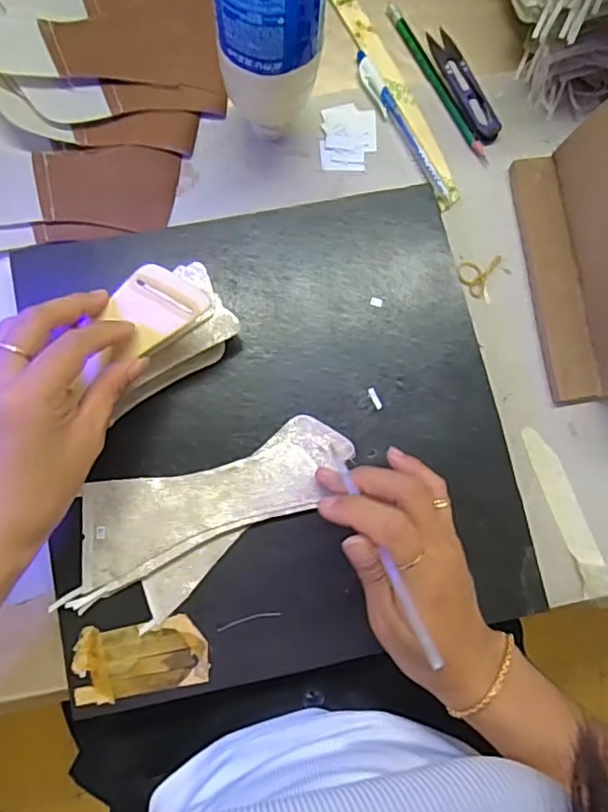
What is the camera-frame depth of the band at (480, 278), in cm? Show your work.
Opposite edges: (500, 256), (471, 296)
Real span across the line of sight ≈ 3.7 cm
Span in pixels = √((500 - 471)² + (296 - 256)²) = 49 px
Focal length ≈ 570 px
Distance = focal length × real span / span in pixels = 570 × 3.7 / 49 = 43.0 cm
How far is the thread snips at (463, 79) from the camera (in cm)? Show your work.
Opposite edges: (428, 33), (490, 144)
Real span across the line of sight ≈ 9.8 cm
Span in pixels = √((490 - 428)² + (144 - 33)²) = 127 px
Distance = focal length × real span / span in pixels = 570 × 9.8 / 127 = 44.0 cm
